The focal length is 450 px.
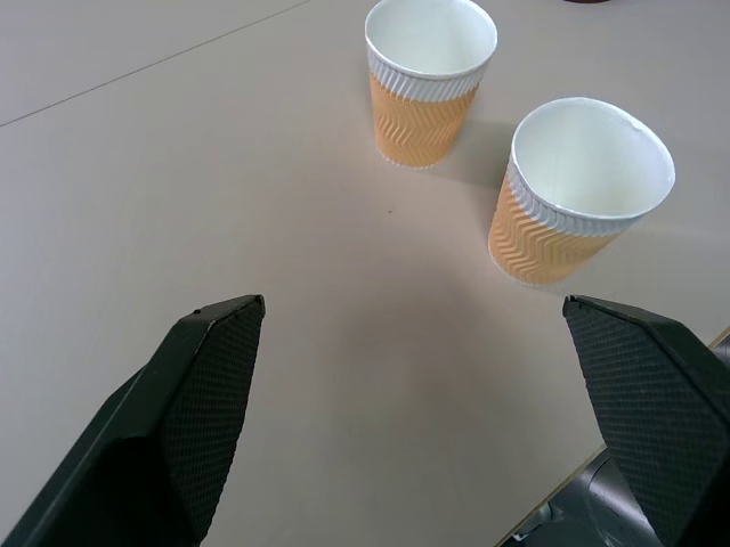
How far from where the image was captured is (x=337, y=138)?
33.3 cm

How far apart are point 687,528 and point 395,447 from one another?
0.616 feet

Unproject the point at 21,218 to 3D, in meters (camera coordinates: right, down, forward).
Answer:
(-0.241, -0.040, 0.310)

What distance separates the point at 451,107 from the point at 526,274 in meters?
0.107

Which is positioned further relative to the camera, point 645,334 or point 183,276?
point 183,276

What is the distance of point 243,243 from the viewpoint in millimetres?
296

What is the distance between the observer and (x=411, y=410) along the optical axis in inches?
9.84

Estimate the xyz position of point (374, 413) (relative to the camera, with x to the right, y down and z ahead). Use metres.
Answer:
(0.005, 0.076, 0.249)

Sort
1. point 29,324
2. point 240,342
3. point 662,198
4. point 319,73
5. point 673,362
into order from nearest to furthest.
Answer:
1. point 673,362
2. point 240,342
3. point 662,198
4. point 29,324
5. point 319,73

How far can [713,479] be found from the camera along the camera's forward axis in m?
0.062

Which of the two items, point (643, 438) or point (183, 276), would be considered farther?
point (183, 276)

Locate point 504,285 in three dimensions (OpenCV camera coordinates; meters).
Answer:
(0.087, 0.006, 0.281)

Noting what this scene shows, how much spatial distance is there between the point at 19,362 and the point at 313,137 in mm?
239

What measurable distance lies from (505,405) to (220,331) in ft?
0.691

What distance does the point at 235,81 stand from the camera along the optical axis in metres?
0.361

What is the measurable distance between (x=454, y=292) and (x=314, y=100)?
189mm

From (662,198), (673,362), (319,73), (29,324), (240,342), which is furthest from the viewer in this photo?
(319,73)

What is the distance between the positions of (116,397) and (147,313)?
23.5 centimetres

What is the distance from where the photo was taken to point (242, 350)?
9.1 centimetres

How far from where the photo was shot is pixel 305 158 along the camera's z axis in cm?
32.5

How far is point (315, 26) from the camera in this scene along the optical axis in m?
0.388

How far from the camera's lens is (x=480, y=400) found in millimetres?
252

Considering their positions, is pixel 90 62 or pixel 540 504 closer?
pixel 540 504
